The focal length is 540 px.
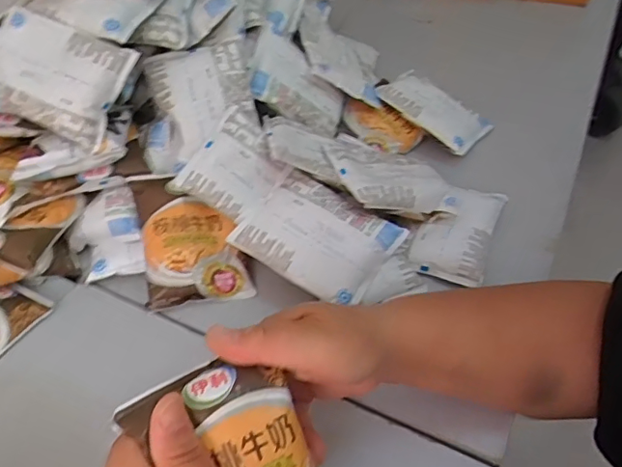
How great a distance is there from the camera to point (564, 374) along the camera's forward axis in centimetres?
36.5

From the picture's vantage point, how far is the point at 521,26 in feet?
3.184

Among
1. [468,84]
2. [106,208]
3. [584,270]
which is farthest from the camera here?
[584,270]

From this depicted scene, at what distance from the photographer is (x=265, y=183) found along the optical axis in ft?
1.665

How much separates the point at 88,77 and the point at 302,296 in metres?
0.258

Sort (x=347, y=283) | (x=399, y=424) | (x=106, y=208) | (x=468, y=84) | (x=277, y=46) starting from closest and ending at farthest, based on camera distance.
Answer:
1. (x=399, y=424)
2. (x=347, y=283)
3. (x=106, y=208)
4. (x=277, y=46)
5. (x=468, y=84)

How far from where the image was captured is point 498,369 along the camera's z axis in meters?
0.361

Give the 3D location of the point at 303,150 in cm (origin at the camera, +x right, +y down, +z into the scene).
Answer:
(-0.7, -8.0, 51.8)

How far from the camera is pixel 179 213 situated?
1.606 feet

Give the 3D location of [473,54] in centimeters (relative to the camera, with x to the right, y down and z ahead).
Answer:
(31.4, -34.5, 104.5)

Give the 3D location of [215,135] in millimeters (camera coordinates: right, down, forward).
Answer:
(-88, -91, 502)

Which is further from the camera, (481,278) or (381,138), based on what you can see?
(381,138)

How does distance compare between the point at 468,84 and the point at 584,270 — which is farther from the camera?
the point at 584,270

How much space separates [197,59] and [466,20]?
1.997ft

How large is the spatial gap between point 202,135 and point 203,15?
0.401ft

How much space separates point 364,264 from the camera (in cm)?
46.5

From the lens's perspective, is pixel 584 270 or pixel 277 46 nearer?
pixel 277 46

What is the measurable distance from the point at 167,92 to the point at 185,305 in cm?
20.3

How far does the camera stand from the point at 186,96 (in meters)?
0.512

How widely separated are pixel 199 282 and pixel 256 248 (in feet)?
0.193

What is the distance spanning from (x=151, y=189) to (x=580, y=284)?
1.217 feet

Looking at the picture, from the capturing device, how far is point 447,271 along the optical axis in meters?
0.493

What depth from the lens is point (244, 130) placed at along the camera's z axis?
0.507m
